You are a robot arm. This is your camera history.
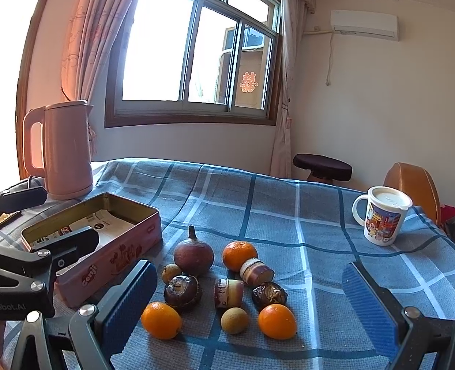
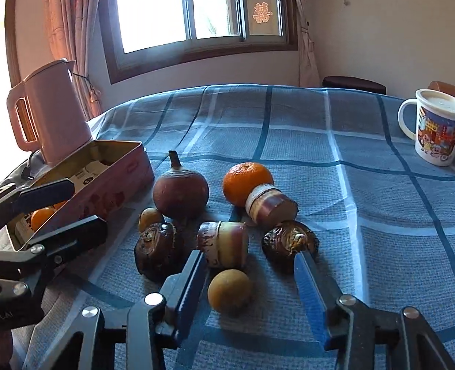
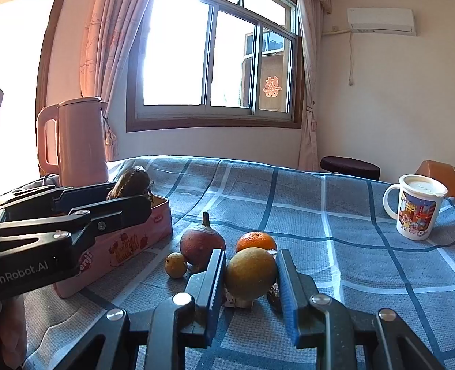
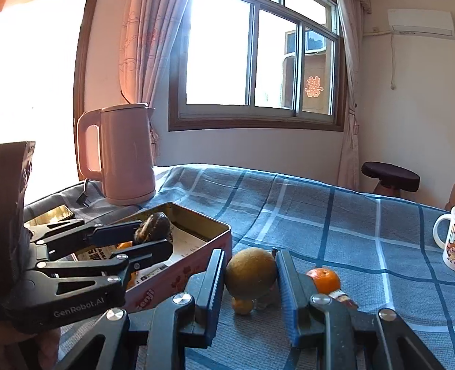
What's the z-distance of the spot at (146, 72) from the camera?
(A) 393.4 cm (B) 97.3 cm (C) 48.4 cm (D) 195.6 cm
B
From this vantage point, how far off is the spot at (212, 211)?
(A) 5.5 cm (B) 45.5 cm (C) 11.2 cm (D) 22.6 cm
B
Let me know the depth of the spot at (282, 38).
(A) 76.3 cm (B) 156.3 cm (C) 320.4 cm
B
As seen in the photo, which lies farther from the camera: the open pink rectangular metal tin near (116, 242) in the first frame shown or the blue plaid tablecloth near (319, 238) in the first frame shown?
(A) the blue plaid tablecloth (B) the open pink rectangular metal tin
A
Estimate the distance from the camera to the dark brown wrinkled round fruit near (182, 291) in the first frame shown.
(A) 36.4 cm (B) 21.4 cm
B
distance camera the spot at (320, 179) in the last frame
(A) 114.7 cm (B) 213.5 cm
B
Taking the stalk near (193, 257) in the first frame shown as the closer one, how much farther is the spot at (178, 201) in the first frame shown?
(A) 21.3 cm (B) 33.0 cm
A
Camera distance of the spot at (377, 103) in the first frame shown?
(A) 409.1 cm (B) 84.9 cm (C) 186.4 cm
C
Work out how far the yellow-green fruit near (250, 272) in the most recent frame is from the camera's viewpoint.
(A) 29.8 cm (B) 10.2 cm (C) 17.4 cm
B
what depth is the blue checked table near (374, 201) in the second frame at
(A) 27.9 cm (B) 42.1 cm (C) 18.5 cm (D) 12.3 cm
C
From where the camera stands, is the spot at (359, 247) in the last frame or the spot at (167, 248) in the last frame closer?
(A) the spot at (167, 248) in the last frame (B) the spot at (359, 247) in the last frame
A
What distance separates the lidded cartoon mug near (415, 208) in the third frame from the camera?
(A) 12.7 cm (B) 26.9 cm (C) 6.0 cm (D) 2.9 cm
B
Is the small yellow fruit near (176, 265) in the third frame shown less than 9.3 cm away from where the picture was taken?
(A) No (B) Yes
A
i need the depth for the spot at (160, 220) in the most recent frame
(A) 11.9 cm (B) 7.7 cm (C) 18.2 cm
C
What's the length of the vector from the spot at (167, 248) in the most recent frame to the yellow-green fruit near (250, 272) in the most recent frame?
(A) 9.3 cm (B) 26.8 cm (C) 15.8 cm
A
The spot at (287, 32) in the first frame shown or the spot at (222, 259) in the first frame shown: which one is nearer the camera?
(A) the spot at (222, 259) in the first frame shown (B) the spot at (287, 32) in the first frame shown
A
